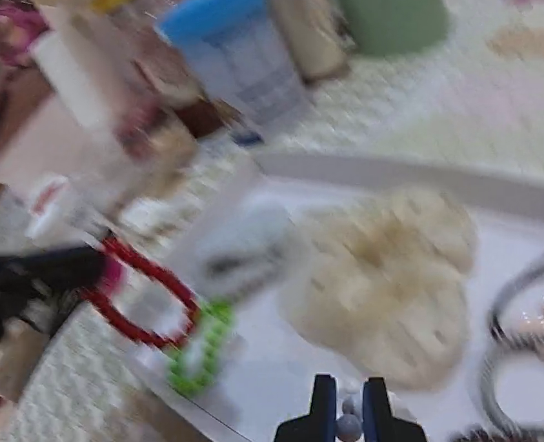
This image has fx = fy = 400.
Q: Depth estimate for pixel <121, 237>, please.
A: 42.5 cm
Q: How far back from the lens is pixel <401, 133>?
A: 33.8 cm
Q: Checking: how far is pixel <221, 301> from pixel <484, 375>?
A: 18.0 cm
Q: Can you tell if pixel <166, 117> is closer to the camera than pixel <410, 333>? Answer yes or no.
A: no
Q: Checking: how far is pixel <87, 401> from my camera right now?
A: 29.5 cm
